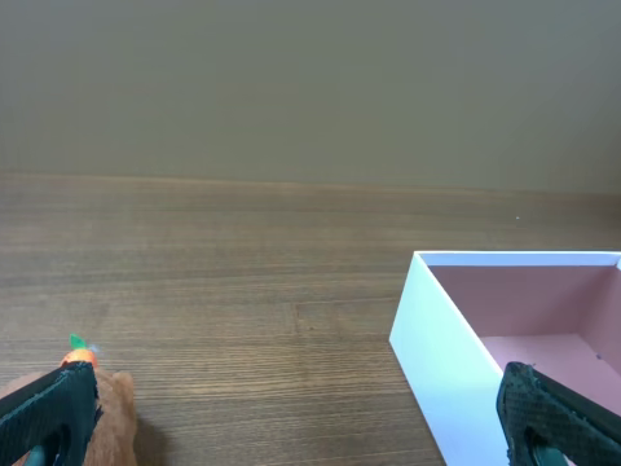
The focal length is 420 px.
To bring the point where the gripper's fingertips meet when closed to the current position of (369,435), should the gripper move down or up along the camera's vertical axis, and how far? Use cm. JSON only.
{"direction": "down", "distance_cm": 10.1}

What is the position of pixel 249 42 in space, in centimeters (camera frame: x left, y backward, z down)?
(7.8, -52.6, -24.0)

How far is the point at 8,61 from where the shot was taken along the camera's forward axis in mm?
494

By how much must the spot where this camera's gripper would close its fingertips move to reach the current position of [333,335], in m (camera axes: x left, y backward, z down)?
(-0.022, -0.265, 0.054)

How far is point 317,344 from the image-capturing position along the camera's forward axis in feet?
1.14

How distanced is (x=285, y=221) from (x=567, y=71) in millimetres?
469

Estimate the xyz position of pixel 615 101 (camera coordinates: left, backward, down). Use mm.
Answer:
(-469, -652, -202)

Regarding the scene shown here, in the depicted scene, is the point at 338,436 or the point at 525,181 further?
the point at 525,181

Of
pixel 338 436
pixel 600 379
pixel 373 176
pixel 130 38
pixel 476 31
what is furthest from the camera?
pixel 373 176

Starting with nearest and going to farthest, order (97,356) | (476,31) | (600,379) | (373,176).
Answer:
(97,356) → (600,379) → (476,31) → (373,176)

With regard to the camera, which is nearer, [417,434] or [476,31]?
[417,434]

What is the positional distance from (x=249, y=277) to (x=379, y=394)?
0.563 ft

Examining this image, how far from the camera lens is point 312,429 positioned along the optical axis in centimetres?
27.9

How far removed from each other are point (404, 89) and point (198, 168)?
312 mm

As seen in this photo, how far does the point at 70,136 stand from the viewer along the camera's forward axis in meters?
0.55

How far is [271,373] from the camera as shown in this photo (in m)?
0.32

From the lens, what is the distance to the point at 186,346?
33.0 centimetres

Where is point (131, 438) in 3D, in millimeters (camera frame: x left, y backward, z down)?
(91, -208, 104)

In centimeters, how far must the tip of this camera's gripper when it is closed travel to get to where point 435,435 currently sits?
23.0

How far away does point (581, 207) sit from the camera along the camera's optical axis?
2.217 ft

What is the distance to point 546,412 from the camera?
0.08 metres

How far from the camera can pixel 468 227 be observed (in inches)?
22.47

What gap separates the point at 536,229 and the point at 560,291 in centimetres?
24.8

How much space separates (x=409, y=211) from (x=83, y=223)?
41.6 centimetres

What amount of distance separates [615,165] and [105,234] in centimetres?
79.4

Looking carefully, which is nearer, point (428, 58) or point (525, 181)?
point (428, 58)

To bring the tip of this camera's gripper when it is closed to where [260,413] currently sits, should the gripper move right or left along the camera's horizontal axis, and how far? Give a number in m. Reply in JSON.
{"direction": "left", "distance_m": 0.031}
